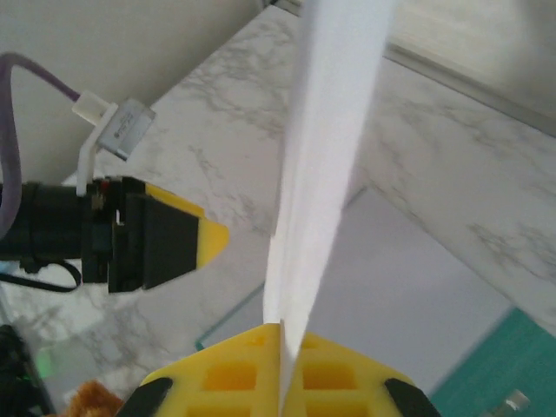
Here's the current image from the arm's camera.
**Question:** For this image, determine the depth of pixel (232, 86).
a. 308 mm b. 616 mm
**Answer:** b

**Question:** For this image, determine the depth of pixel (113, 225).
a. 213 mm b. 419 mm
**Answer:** a

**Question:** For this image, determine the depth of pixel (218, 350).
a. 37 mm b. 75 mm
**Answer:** b

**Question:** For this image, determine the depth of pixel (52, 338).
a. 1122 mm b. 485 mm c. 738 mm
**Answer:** b

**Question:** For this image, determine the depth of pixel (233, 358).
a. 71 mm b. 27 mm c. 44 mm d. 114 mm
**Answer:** a

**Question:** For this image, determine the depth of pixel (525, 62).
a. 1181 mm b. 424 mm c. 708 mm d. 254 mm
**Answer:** b

